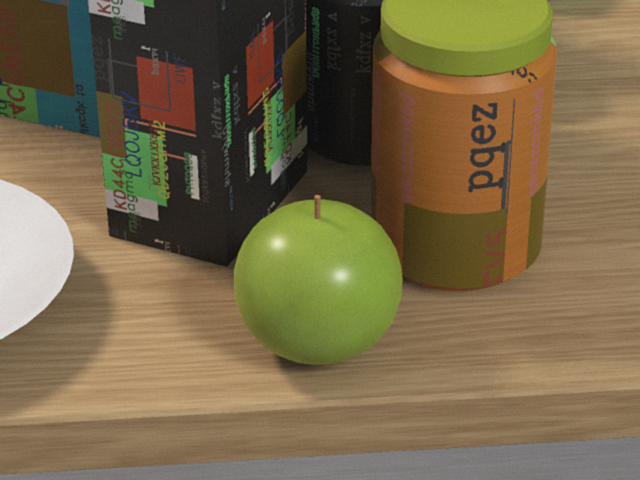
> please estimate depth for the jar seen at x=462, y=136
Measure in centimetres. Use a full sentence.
From where the picture was taken, the jar seen at x=462, y=136 is about 73.6 centimetres away.
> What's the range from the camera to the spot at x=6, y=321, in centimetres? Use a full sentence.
The camera's distance to the spot at x=6, y=321 comes out to 75.1 centimetres.
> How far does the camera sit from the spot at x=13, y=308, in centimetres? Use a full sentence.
The spot at x=13, y=308 appears at a camera distance of 76.4 centimetres.
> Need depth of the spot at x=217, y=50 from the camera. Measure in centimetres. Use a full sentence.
In camera coordinates, the spot at x=217, y=50 has a depth of 74.0 centimetres.
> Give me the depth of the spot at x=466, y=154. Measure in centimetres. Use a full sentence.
The spot at x=466, y=154 is at a depth of 74.1 centimetres.
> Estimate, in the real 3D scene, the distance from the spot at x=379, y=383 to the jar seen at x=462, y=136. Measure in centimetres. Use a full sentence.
The spot at x=379, y=383 and the jar seen at x=462, y=136 are 10.8 centimetres apart.
